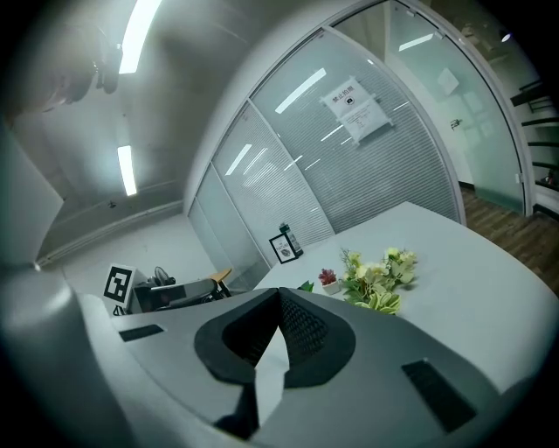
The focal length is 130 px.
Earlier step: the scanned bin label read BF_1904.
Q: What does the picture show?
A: A wide-angle view past a gripper of a white table with artificial-looking flowers and black-and-white square markers, beside a glass partition wall in an office.
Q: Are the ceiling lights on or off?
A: On
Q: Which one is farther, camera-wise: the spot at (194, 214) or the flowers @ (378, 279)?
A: spot at (194, 214)
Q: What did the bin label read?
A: BF_1904
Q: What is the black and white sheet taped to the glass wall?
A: A printed paper notice
